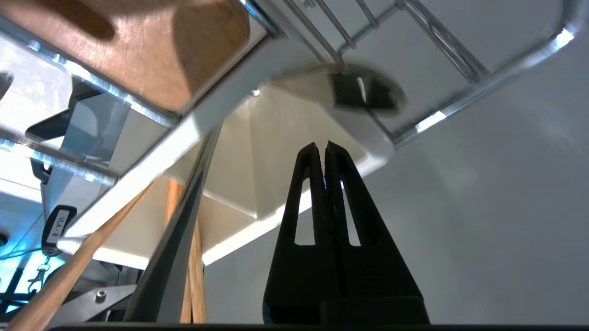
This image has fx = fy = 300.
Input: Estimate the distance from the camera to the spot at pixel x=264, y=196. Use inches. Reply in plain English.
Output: The spot at pixel x=264, y=196 lies at roughly 6.7 in from the camera.
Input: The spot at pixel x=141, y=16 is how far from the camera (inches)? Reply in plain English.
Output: Looking through the camera, the spot at pixel x=141, y=16 is about 3.5 in away.
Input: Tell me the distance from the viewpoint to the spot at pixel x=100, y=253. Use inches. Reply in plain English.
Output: The spot at pixel x=100, y=253 appears at a camera distance of 6.6 in.
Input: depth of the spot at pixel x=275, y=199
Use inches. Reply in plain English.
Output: The depth of the spot at pixel x=275, y=199 is 6.5 in.
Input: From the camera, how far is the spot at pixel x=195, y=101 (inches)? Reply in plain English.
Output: From the viewpoint of this photo, the spot at pixel x=195, y=101 is 4.3 in away.
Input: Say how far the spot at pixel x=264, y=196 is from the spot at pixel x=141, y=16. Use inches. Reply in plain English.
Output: Taking depth into account, the spot at pixel x=264, y=196 and the spot at pixel x=141, y=16 are 4.2 in apart.
